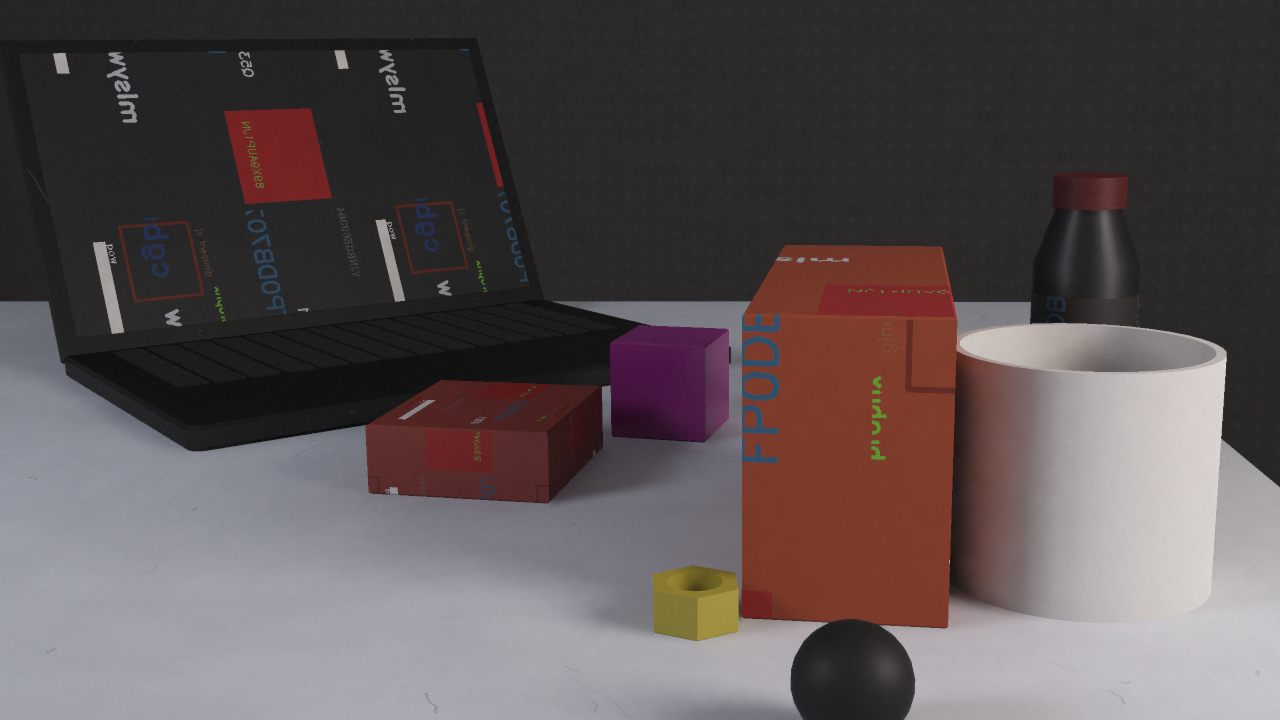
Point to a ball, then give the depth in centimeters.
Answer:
(852,674), 36.7 centimeters

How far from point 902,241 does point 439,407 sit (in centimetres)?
235.4

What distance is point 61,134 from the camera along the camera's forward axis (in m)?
0.865

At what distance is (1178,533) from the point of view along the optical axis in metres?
0.459

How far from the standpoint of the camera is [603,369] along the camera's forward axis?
31.11 inches

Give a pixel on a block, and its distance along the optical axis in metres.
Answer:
(669, 383), 0.676 metres

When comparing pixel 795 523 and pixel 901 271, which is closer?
pixel 795 523

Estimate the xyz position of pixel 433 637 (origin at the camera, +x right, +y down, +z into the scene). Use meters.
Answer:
(-0.062, 0.084, 0.455)

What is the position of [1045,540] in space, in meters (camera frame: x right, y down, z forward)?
(0.124, 0.055, 0.460)

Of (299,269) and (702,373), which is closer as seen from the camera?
(702,373)

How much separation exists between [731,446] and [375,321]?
1.078ft

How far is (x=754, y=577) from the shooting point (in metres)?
0.463

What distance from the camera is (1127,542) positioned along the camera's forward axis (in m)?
0.455

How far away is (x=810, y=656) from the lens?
374 millimetres

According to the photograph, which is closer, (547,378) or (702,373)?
(702,373)

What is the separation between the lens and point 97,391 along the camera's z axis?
0.782 meters

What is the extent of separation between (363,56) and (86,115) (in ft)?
0.613

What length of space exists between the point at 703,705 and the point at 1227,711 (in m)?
0.138

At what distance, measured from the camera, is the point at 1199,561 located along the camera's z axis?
0.468 m
